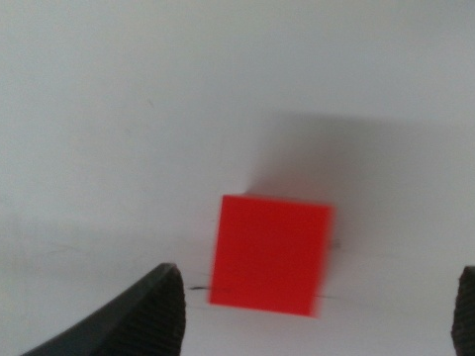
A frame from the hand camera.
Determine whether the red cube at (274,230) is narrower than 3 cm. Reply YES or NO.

NO

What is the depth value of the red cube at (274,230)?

194 mm

